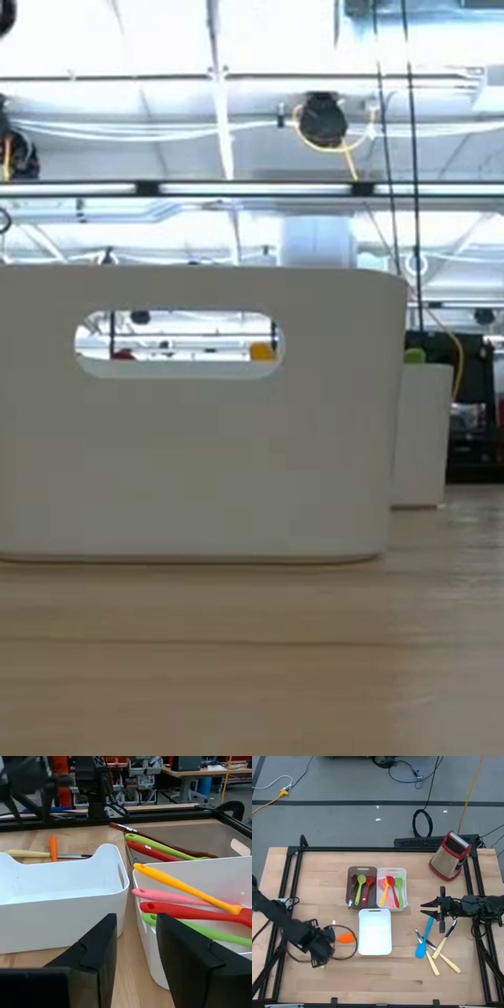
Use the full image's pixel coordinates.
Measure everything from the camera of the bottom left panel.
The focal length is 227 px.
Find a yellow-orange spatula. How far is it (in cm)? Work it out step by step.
Position in the image: (186, 887)
Edges: (133, 865), (239, 911)
Size in pixels = √((239 − 133)² + (911 − 865)²) = 116 px
Real size ≈ 15.4 cm
Distance from the camera = focal length × real size ÷ size in pixels = 227 × 15.4 ÷ 116 = 30.1 cm
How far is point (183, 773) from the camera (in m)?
2.107
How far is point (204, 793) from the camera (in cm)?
356.8
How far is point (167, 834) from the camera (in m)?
0.424
